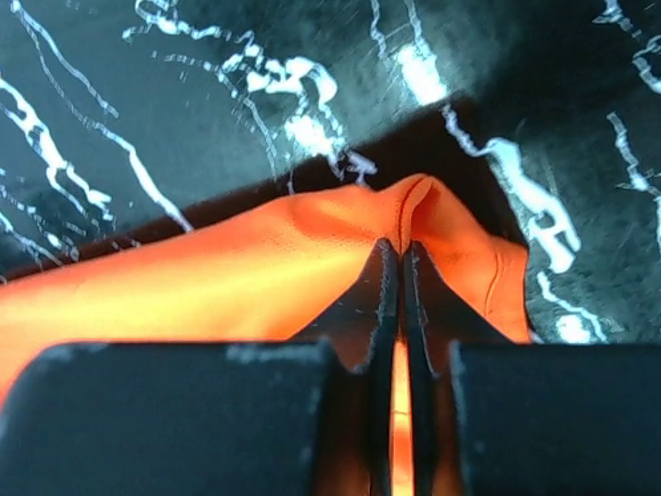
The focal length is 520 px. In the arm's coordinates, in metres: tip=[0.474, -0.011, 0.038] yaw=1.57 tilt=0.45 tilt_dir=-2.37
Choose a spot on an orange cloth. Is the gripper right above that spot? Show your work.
Orange cloth: at (252, 277)
Going straight down, the gripper lands at: (415, 223)
Error right in the image ≈ -0.065 m
Error up in the image ≈ -0.038 m
Image right, in the arm's axes = (cos(yaw), sin(yaw)) = (cos(1.57), sin(1.57)) = (0.001, 1.000)
Image up, in the arm's axes = (-sin(yaw), cos(yaw)) = (-1.000, 0.001)
Move = error right · image right + error up · image up = -0.065 · (0.001, 1.000) + (-0.038) · (-1.000, 0.001) = (0.038, -0.065) m
New position = tip + move = (0.474, -0.011) + (0.038, -0.065) = (0.512, -0.076) m
Distance to move = √(0.038² + (-0.065)²) = 0.075 m
Lined up (within 0.02 m)? 0.075 ≥ 0.02, so no
